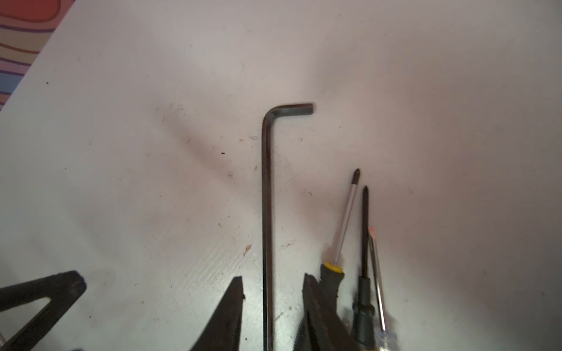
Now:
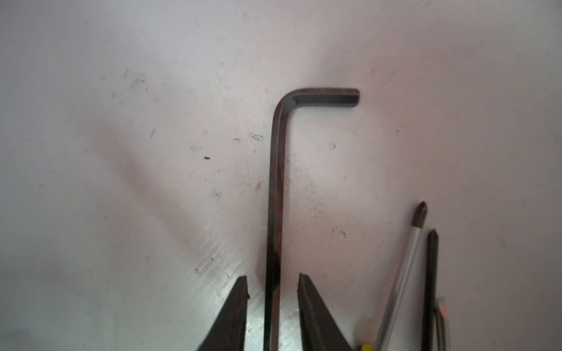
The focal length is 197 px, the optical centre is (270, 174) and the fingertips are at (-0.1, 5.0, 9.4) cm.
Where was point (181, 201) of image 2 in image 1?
[208, 181]
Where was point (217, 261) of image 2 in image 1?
[232, 217]
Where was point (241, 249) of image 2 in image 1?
[246, 208]
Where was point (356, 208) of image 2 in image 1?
[317, 176]
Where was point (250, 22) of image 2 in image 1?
[247, 68]
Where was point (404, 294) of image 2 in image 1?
[349, 228]
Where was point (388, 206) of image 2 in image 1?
[337, 173]
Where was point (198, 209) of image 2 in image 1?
[218, 185]
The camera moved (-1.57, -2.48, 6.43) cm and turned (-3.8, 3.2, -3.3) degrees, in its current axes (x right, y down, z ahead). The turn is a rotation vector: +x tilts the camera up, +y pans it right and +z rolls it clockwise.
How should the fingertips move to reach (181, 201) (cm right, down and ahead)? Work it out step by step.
Match in image 1: (208, 181)
Lens distortion: small
Corrected for the turn = (208, 181) rotated by (3.8, -3.2, 3.3) degrees = (196, 164)
Shift in y = 164 - 201 = -37 px
Pixels from centre = 164 - 174 = -10 px
Depth = (focal length × move down - pixels from centre × move ahead) / shift = (197 × (-2.48) - (-10) × 6.43) / (-37) = (-488.56 - (-64.3)) / (-37) = -424.26 / (-37) = 11.5 cm
Right of the camera ≈ -5.2 cm
Down from the camera ≈ 1.4 cm
From the fingertips = (right, down, depth) - fingertips = (-5.2, 1.4, 11.5) - (-0.1, 5.0, 9.4) = (-5.1, -3.6, 2.1) cm
Between the fingers? no
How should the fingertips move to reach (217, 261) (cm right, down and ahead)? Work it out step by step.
Match in image 1: (232, 217)
Lens distortion: small
Corrected for the turn = (232, 217) rotated by (3.8, -3.2, 3.3) degrees = (219, 201)
Shift in y = 201 - 261 = -60 px
Pixels from centre = 201 - 174 = 27 px
Depth = (focal length × move down - pixels from centre × move ahead) / shift = (197 × (-2.48) - 27 × 6.43) / (-60) = (-488.56 - 173.61) / (-60) = -662.17 / (-60) = 11.0 cm
Right of the camera ≈ -3.0 cm
Down from the camera ≈ 4.6 cm
From the fingertips = (right, down, depth) - fingertips = (-3.0, 4.6, 11.0) - (-0.1, 5.0, 9.4) = (-2.9, -0.4, 1.6) cm
Between the fingers? no
